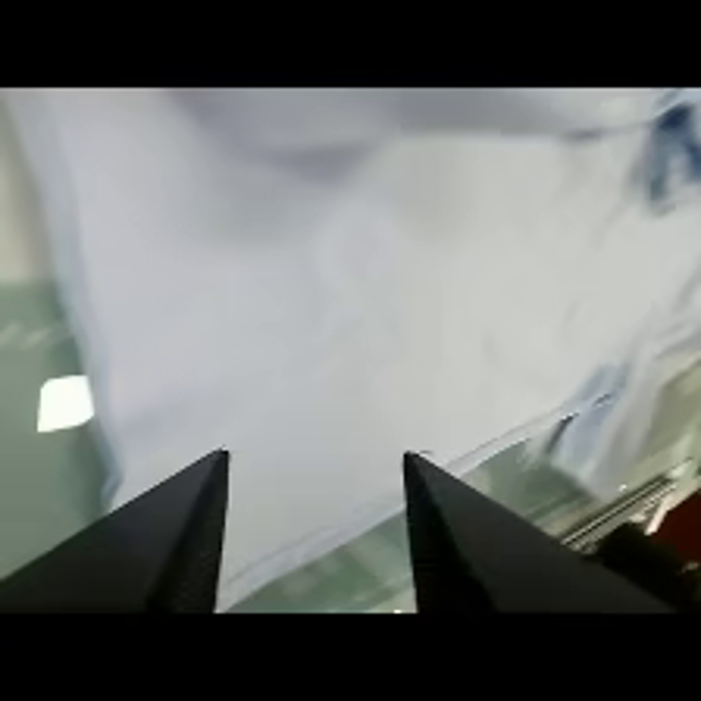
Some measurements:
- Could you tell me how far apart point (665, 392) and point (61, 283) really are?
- 0.647 metres
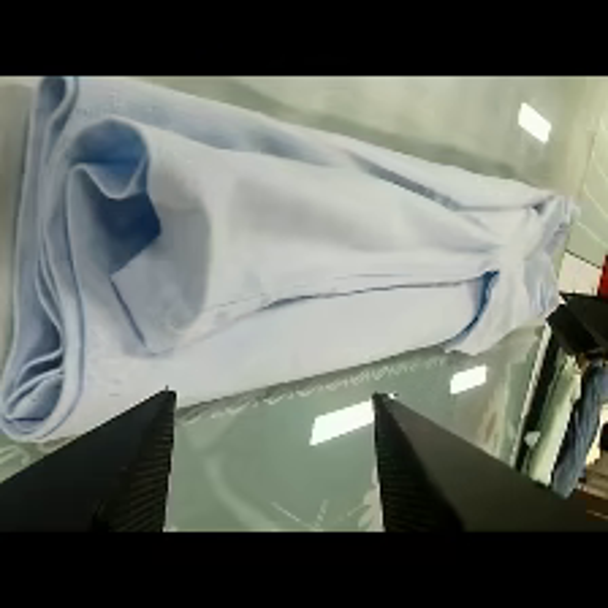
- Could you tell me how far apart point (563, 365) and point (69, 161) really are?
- 0.990 metres
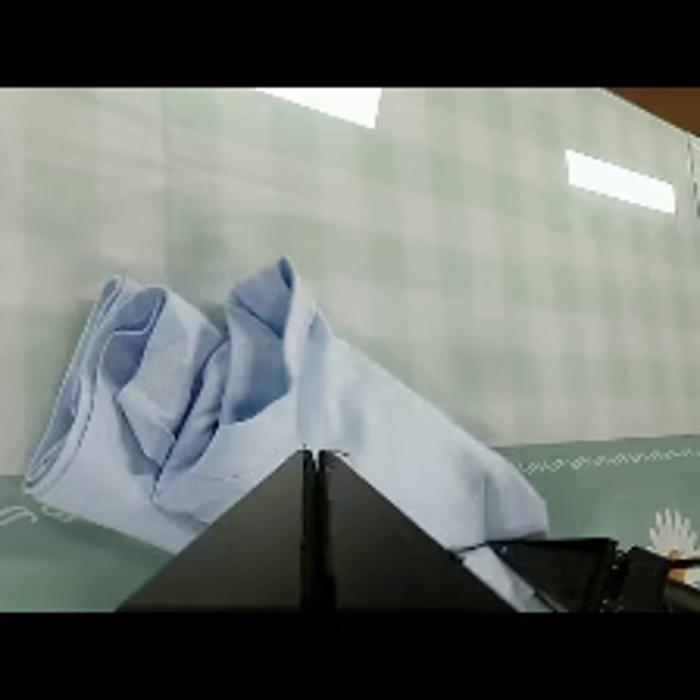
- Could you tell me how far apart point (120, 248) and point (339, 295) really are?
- 0.154 metres
